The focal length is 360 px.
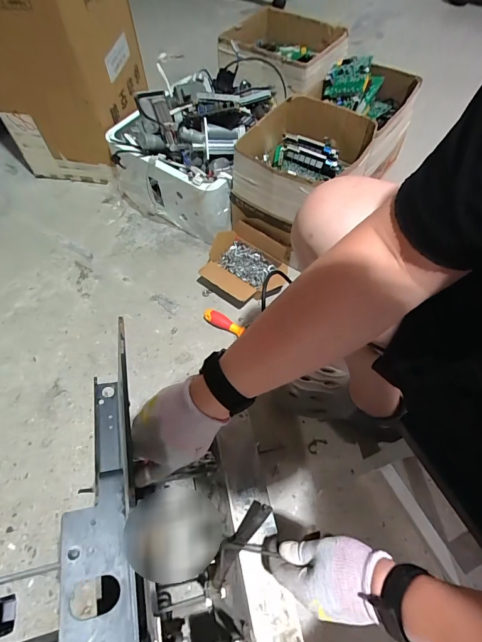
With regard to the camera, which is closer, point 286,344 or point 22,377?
point 286,344

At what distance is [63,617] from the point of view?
26.9 cm

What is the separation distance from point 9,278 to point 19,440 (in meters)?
0.446

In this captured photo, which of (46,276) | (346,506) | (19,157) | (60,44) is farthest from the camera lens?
(19,157)

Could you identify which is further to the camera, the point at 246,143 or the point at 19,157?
the point at 19,157

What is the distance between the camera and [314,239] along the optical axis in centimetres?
41.8

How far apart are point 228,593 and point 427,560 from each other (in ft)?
1.222

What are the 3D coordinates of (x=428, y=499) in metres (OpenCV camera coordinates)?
(0.372, 0.355, 0.705)

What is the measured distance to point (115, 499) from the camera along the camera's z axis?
319mm

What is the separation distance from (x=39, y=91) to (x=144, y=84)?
32.6cm

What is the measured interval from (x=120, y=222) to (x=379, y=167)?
2.514ft

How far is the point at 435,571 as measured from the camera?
60.8 centimetres

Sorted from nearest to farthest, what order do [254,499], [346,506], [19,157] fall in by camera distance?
[254,499], [346,506], [19,157]

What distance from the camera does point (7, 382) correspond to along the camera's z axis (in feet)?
2.690

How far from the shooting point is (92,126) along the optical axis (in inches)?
36.62

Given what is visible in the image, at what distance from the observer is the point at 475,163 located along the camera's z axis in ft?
0.808

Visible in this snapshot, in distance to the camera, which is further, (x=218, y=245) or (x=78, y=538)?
(x=218, y=245)

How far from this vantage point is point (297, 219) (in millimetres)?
438

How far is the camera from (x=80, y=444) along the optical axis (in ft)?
2.506

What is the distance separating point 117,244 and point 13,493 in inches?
25.35

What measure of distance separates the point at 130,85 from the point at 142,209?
34.1cm

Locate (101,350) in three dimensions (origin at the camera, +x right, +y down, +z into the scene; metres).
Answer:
(-0.337, 0.071, 0.862)

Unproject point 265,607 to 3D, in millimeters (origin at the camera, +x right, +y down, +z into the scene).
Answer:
(31, 364, 451)
